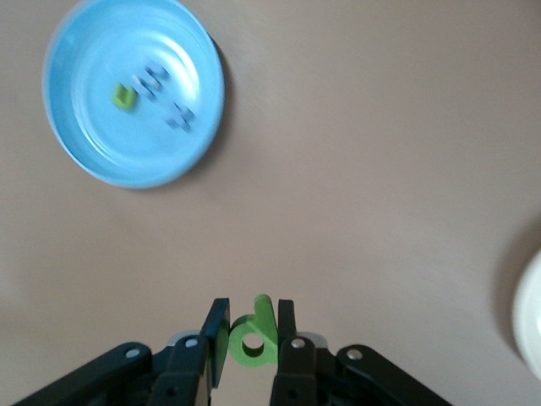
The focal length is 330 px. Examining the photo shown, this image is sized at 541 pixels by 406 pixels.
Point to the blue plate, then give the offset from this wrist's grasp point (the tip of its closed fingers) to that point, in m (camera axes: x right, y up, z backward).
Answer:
(93, 156), offset (-0.189, 0.117, -0.197)

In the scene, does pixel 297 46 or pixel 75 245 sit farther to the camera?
pixel 75 245

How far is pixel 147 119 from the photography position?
1.174ft

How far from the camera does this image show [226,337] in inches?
5.79

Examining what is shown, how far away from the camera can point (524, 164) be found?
31.4 cm

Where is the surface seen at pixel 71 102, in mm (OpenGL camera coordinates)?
(-224, 115, -361)

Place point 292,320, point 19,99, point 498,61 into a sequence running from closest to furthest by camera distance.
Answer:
point 292,320
point 498,61
point 19,99

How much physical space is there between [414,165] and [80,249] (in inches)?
15.40

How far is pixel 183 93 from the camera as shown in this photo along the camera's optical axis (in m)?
0.35

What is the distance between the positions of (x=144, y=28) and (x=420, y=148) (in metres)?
0.31

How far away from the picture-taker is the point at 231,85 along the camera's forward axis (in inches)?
13.59

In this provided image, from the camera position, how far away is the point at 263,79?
0.34m

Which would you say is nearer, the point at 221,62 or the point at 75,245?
the point at 221,62

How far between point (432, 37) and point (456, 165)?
0.13m

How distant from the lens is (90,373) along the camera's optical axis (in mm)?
99

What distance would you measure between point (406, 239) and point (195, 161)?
0.24m

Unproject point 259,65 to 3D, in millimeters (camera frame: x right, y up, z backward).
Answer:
(-14, 146, -339)

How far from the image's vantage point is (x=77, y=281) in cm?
39.7
